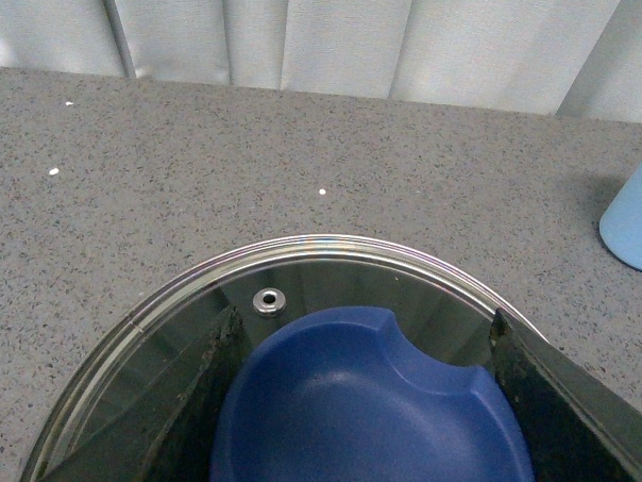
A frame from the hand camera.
The blue knob at (366,411) lies at roughly 8.4 cm from the camera.
Of the two, the spot at pixel (518,70) and the spot at pixel (401,403), the farther is the spot at pixel (518,70).
The blue knob at (366,411) and the spot at pixel (174,176) sit about 25.6 cm from each other.
